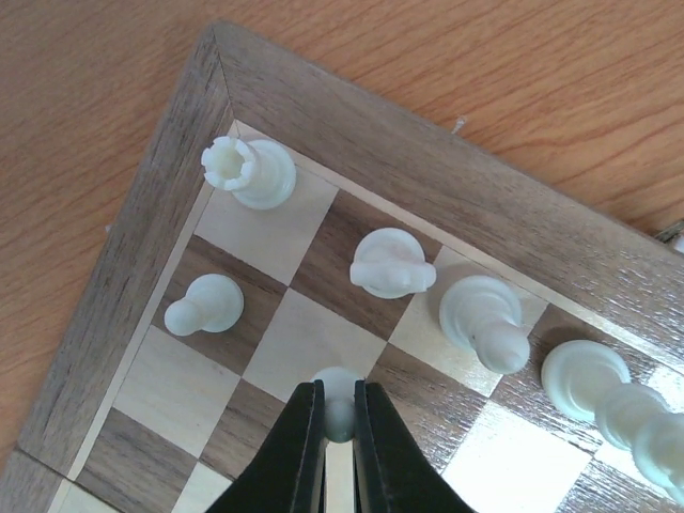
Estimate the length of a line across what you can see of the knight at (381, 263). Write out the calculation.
Actual size ≈ 1.6 cm
Edges: (352, 263), (430, 263)
Size in the image = 430 − 352 = 78 px
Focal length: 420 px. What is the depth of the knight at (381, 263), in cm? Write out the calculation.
Distance from the camera = focal length × actual size ÷ size in the image = 420 × 1.6 ÷ 78 = 8.6 cm
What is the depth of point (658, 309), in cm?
10.2
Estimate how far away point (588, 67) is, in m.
0.12
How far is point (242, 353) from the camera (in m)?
0.12
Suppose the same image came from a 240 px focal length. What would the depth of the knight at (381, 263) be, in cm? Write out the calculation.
Distance from the camera = focal length × actual size ÷ size in the image = 240 × 1.6 ÷ 78 = 4.9 cm
